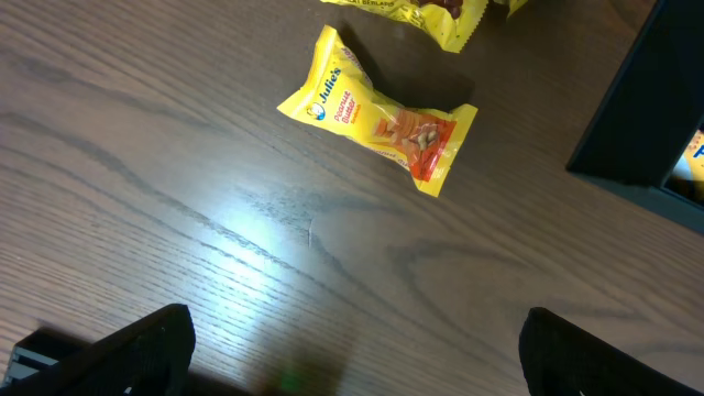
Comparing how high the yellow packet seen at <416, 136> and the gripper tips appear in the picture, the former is higher.
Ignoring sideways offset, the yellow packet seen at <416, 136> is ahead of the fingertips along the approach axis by 5.8 in.
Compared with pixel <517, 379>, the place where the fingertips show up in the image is higher.
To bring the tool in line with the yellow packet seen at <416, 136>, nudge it right.
